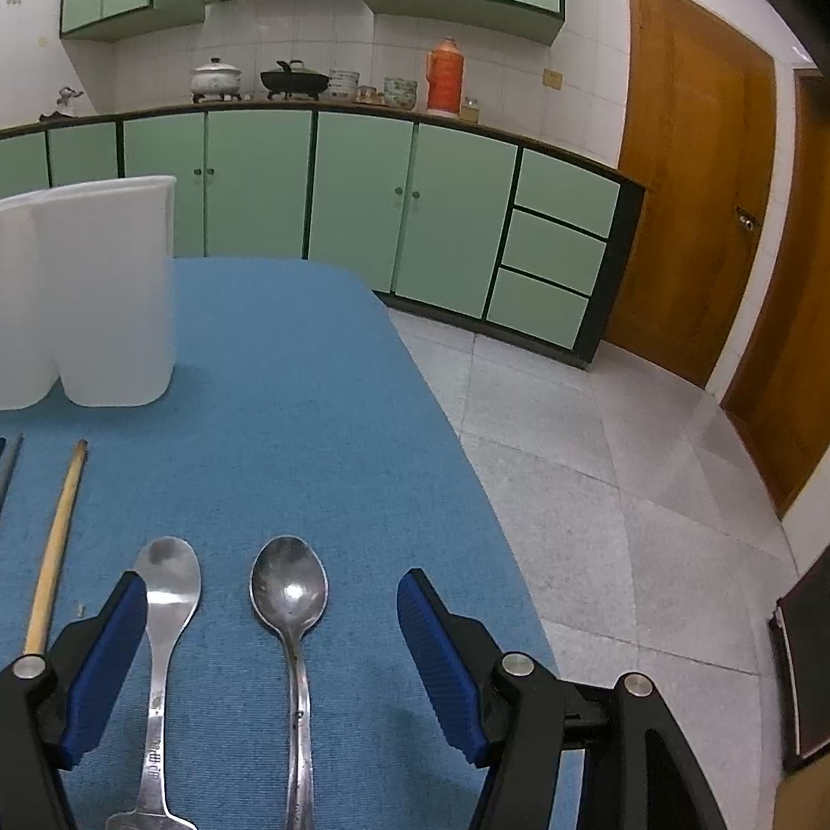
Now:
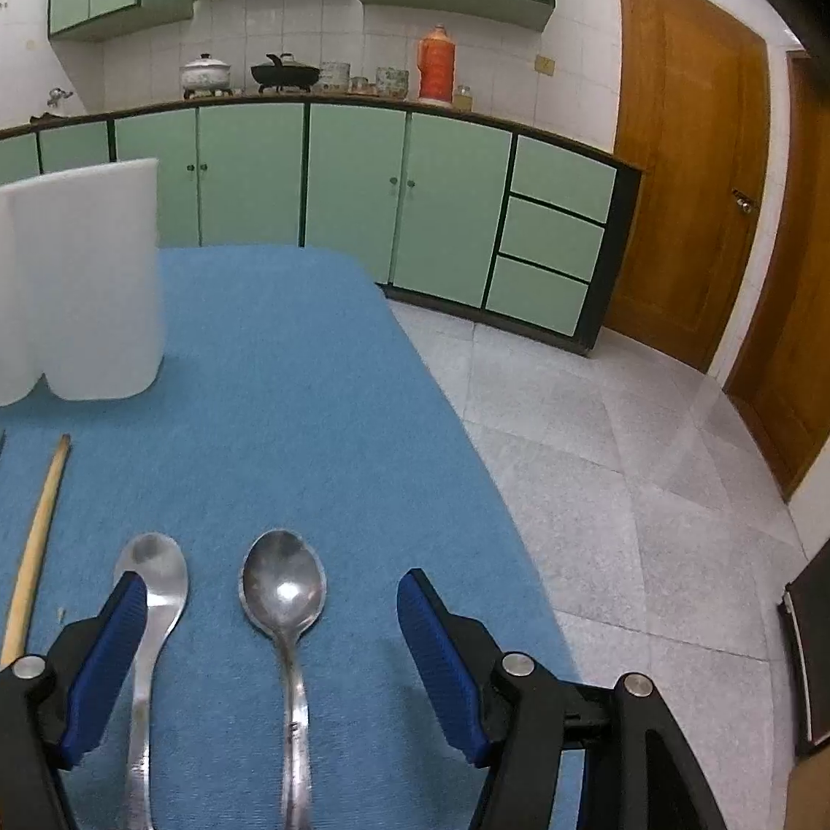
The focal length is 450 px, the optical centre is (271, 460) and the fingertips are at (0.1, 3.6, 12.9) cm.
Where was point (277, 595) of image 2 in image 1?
[284, 595]
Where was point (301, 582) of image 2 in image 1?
[306, 584]
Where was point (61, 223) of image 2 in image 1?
[84, 232]
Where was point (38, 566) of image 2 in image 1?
[58, 564]
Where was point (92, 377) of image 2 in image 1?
[107, 385]
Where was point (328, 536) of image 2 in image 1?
[330, 542]
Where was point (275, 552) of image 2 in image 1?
[282, 556]
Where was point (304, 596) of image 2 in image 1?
[309, 597]
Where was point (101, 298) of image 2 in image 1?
[119, 307]
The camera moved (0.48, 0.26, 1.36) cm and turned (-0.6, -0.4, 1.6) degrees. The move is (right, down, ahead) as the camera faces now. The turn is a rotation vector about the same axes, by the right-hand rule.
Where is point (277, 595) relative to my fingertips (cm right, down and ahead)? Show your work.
Same point in image 1: (284, 595)
Lens distortion: small
Corrected for the turn = (284, 595) rotated by (0.6, 0.4, -1.6) degrees = (291, 589)
Shift in x = 291 - 277 = 14 px
Pixels from centre = 291 - 271 = 20 px
Depth = (focal length × move right - pixels from centre × move ahead) / shift = (450 × 0.48 - 20 × 1.36) / 14 = (216 - 27.2) / 14 = 188.8 / 14 = 13.5 cm
Right of the camera ≈ 0.2 cm
Down from the camera ≈ 4.2 cm
From the fingertips = (right, down, depth) - fingertips = (0.2, 4.2, 13.5) - (0.1, 3.6, 12.9) = (0.1, 0.6, 0.6) cm
Between the fingers? yes
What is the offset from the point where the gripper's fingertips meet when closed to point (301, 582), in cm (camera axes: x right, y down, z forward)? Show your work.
Same point in image 1: (306, 584)
Lens distortion: too large to triangulate
Depth ≈ 14.5 cm
Right of the camera = (x - centre x) × depth / focal length = (301 - 271) × 14.5 / 450 = 1.0 cm
Down from the camera = (y - centre y) × depth / focal length = (582 - 460) × 14.5 / 450 = 3.9 cm
From the fingertips = (right, down, depth) - fingertips = (1.0, 3.9, 14.5) - (0.1, 3.6, 12.9) = (0.9, 0.3, 1.6) cm
Between the fingers? maybe
